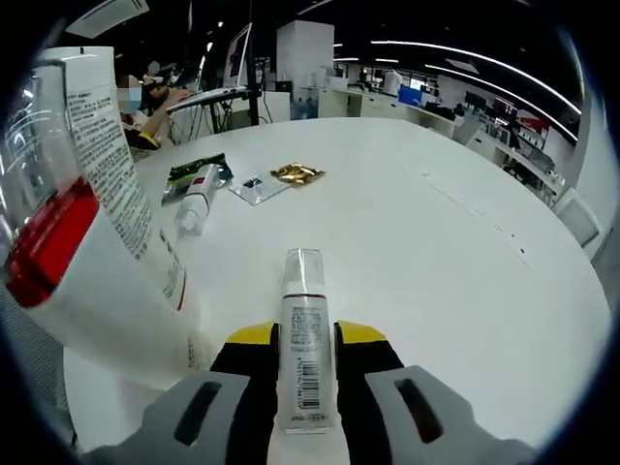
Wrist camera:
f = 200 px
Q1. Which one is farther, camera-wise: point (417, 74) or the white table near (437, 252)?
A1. point (417, 74)

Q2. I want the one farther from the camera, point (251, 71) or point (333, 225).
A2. point (251, 71)

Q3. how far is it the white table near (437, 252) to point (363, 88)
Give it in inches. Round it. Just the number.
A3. 166

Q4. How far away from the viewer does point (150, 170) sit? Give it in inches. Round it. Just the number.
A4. 14

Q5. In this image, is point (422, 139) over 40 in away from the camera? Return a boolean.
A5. false

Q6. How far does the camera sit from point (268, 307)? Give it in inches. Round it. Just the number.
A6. 6

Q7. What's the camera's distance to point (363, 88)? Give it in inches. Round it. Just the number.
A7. 124

